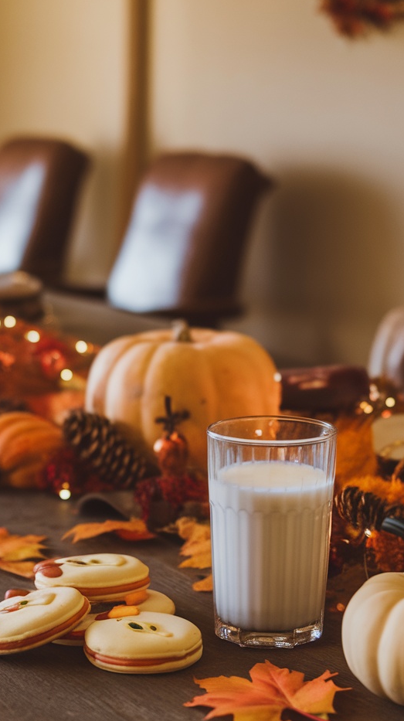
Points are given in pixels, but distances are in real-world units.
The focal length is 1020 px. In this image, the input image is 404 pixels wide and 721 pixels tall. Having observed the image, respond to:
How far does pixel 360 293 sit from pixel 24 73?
2253 mm

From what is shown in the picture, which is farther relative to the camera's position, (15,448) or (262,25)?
(262,25)

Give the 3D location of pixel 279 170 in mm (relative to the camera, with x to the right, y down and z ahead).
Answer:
(256, -629, 3397)

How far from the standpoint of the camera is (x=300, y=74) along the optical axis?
325 centimetres

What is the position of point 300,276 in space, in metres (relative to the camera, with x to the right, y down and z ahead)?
(0.32, -0.28, 3.36)

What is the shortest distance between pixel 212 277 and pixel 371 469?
2.09 m

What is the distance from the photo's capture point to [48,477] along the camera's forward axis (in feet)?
3.64

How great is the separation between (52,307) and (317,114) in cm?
146

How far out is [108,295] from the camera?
10.9 feet

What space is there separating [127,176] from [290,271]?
0.91m

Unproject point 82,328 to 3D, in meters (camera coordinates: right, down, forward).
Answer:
(-0.22, -0.06, 1.84)

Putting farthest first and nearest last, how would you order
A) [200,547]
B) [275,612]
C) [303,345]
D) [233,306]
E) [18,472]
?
[303,345], [233,306], [18,472], [200,547], [275,612]

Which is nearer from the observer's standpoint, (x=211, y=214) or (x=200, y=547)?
(x=200, y=547)

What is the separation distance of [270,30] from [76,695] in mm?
3002

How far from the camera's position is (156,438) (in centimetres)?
113

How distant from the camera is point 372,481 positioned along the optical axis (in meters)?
0.86

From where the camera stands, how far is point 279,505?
714 mm

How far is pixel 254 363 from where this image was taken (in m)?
1.17

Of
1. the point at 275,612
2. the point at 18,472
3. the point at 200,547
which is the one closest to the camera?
the point at 275,612

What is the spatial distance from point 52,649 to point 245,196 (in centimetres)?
243

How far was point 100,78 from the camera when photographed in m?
4.14

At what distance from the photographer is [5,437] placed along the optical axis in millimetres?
1144

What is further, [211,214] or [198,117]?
[198,117]
